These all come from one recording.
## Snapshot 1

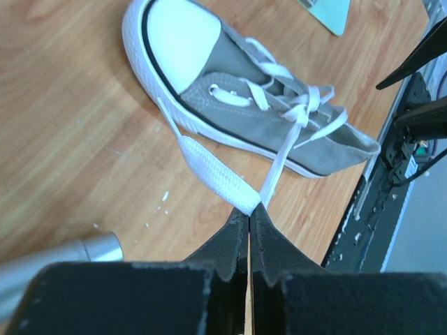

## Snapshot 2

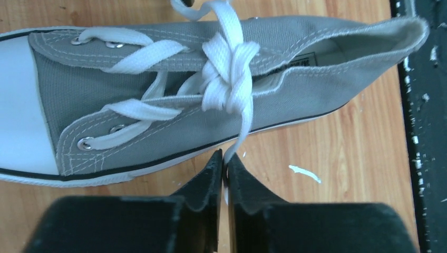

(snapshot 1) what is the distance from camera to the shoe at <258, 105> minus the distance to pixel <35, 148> 0.037 metres
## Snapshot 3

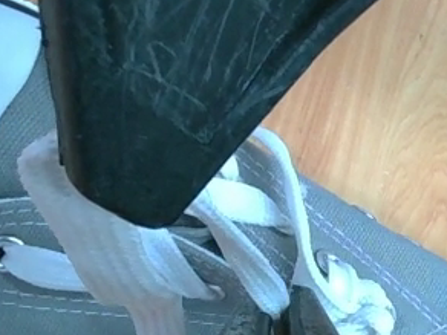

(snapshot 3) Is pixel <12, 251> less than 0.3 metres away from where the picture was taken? Yes
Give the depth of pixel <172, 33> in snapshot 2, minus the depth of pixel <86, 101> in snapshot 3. 0.045 metres
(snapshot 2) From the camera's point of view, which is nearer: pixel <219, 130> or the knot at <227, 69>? The knot at <227, 69>
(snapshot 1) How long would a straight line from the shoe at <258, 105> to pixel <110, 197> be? 0.133 metres
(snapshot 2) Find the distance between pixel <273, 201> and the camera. 0.075 metres
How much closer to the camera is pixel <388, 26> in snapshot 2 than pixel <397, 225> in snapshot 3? 0.131 metres
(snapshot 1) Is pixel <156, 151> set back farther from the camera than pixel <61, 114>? Yes
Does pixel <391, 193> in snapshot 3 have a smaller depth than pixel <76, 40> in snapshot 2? No
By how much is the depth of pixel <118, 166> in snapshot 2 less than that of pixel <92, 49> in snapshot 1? 0.096 metres
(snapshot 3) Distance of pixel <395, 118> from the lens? 0.262 metres
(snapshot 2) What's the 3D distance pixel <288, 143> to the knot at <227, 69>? 0.108 metres
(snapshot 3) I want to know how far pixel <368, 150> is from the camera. 0.252 metres
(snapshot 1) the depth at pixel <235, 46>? 0.233 metres
